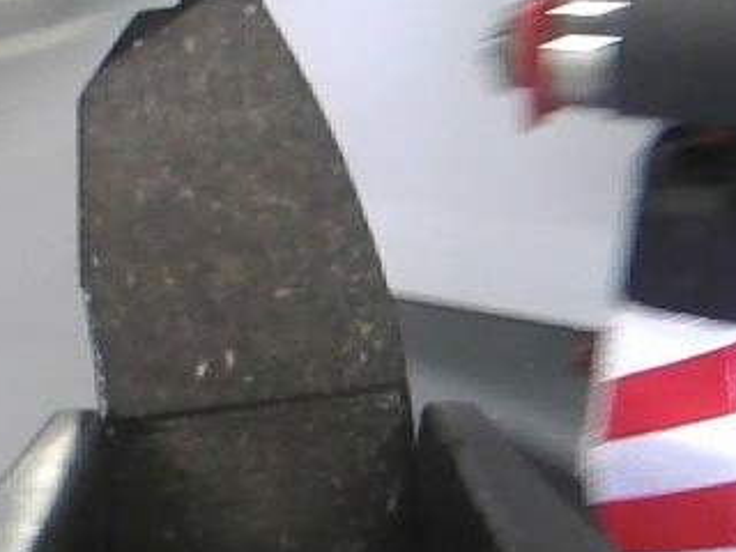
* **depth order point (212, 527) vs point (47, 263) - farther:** point (47, 263)
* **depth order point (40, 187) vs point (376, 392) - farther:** point (40, 187)
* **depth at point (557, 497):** 10 cm
